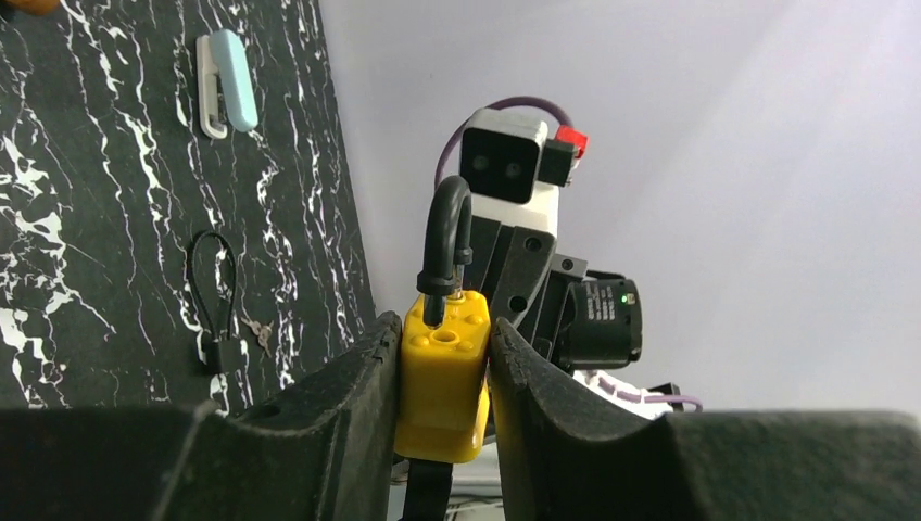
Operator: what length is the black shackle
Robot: 4.0 centimeters
